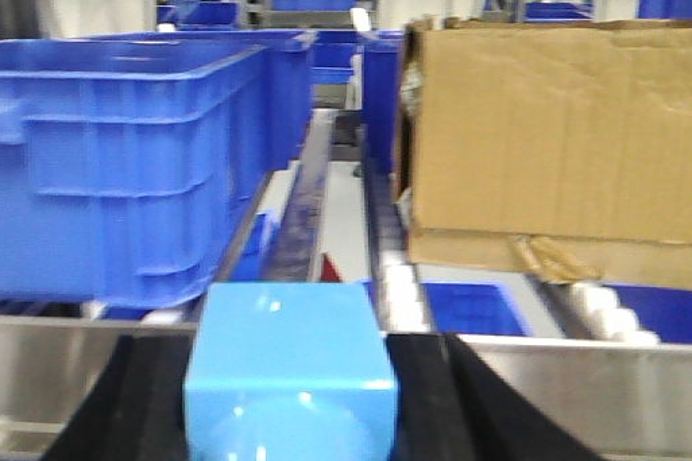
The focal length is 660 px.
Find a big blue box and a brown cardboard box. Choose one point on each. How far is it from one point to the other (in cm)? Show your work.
Big blue box: pixel (57, 170), depth ≈ 44.9 cm
Brown cardboard box: pixel (555, 143), depth ≈ 48.8 cm
Offset across the image ≈ 35.1 cm
Depth offset = 48.8 − 44.9 = 3.9 cm
Distance = √(offset across the image² + depth offset²) = √(35.1² + 3.9²) = 35.3 cm
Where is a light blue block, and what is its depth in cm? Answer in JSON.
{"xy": [287, 378], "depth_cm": 9.4}
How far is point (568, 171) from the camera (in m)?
0.49
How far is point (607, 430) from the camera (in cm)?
39.9
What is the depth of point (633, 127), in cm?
47.3
